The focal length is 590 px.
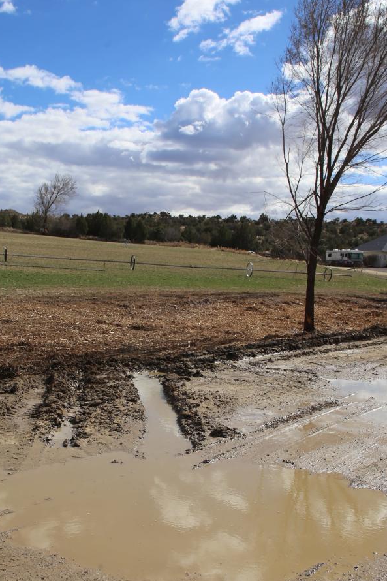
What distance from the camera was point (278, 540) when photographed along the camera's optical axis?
4.34 metres

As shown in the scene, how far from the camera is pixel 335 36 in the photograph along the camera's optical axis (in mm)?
15206

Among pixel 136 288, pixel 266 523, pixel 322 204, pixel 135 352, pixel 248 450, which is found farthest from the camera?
pixel 136 288

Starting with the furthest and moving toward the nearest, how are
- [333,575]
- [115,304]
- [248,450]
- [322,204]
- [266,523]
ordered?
1. [115,304]
2. [322,204]
3. [248,450]
4. [266,523]
5. [333,575]

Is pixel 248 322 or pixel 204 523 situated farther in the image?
pixel 248 322

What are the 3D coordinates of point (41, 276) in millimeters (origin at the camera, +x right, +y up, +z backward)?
(-7229, 647, -28001)

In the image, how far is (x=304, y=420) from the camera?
749 centimetres

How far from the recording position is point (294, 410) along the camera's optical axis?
26.0 feet

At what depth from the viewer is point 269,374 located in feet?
33.3

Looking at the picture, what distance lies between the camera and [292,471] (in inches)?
226

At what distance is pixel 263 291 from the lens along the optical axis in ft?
95.2

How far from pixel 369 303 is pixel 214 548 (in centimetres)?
2348

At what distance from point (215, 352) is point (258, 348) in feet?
4.32

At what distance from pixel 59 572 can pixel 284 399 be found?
5329mm

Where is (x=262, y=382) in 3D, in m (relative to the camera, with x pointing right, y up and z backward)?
(1.09, -1.48, -9.48)

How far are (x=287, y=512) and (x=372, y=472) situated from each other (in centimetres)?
134

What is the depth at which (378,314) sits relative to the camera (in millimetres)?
21898

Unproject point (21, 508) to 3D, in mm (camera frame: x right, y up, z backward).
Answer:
(-1362, -1735, -4492)

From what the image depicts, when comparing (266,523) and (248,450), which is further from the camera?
(248,450)

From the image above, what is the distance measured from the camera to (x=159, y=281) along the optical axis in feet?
101

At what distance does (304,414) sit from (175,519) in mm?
3540

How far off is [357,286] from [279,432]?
32130 mm

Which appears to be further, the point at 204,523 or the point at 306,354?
the point at 306,354
